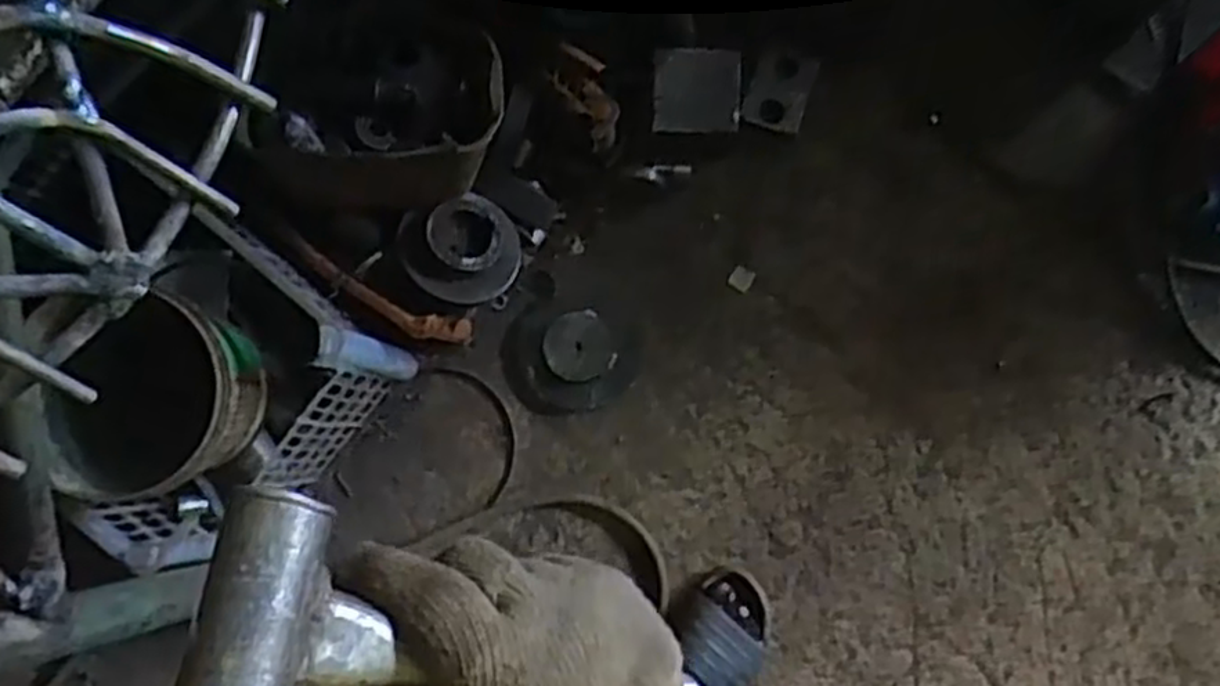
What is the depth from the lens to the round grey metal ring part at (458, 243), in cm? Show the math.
Edge pixels: (395, 250), (522, 251)
Actual size across the view ≈ 14.3 cm
Size in pixels = √((522 - 395)² + (251 - 250)²) = 127 px
Focal length ≈ 960 px
Depth = focal length · actual size / size in pixels = 960 · 14.3 / 127 = 108.1 cm
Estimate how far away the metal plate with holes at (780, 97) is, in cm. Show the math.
Edge pixels: (793, 52), (767, 129)
Actual size across the view ≈ 9.9 cm
Size in pixels = √((793 - 767)² + (129 - 52)²) = 81 px
Depth = focal length · actual size / size in pixels = 960 · 9.9 / 81 = 117.3 cm
